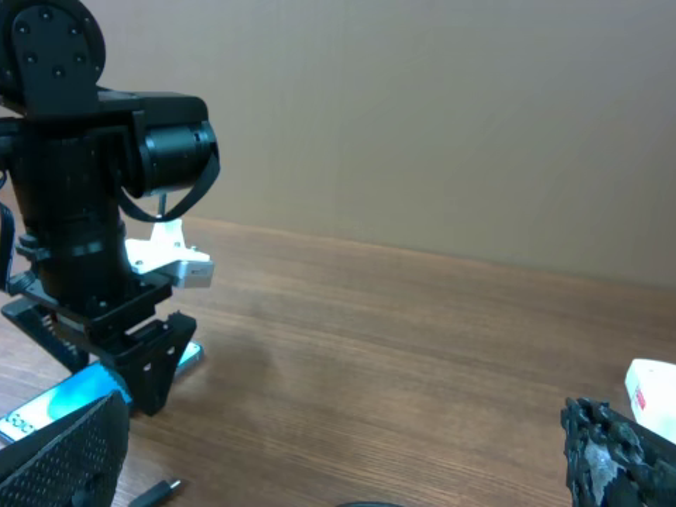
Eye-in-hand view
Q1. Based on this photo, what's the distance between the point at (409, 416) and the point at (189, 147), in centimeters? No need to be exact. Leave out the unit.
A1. 26

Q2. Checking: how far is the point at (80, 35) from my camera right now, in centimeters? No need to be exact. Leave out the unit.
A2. 24

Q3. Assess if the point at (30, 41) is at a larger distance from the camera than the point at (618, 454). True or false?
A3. true

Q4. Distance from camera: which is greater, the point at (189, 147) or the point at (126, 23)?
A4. point at (126, 23)

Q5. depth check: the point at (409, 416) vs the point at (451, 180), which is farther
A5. point at (451, 180)

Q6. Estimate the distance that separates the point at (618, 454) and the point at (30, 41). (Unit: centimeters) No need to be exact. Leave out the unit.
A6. 29

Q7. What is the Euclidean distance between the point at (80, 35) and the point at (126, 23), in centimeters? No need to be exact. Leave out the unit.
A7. 48

